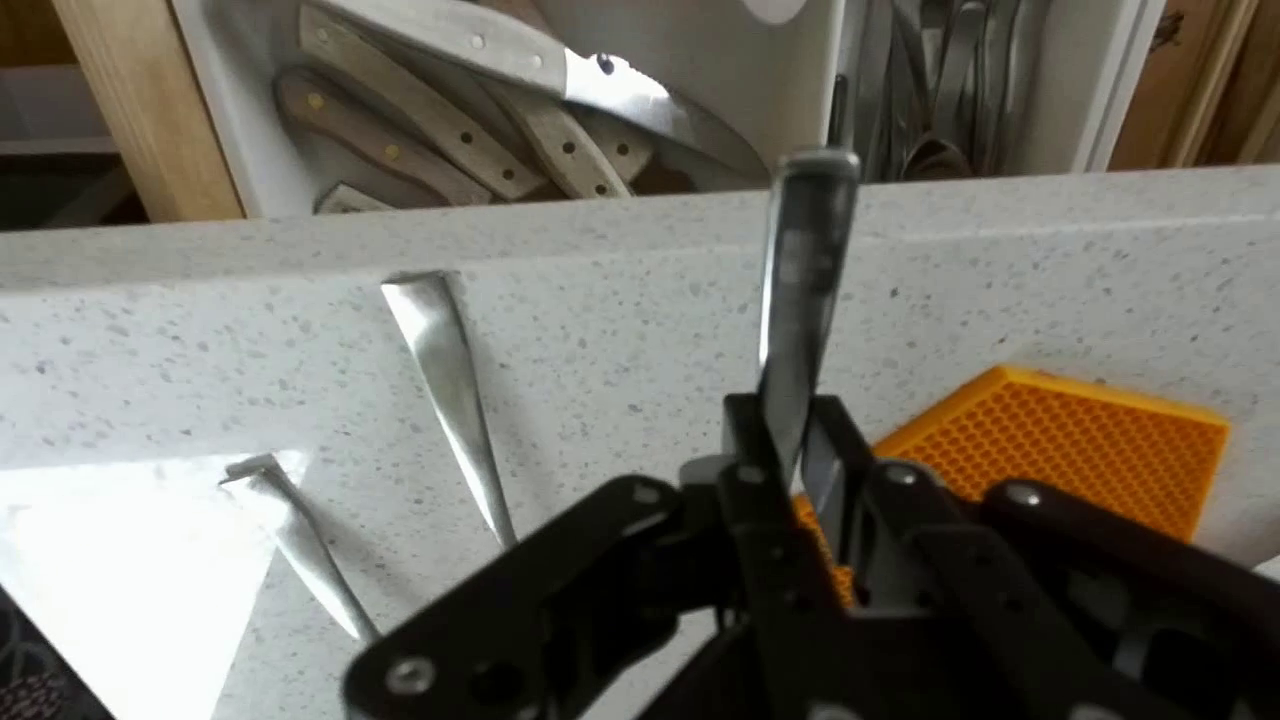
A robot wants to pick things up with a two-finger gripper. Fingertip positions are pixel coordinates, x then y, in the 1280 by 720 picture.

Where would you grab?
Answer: [[293, 593], [379, 568]]

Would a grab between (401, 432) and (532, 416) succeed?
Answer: Yes

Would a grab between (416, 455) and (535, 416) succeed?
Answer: Yes

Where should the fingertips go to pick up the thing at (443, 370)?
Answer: [[417, 442], [524, 419]]

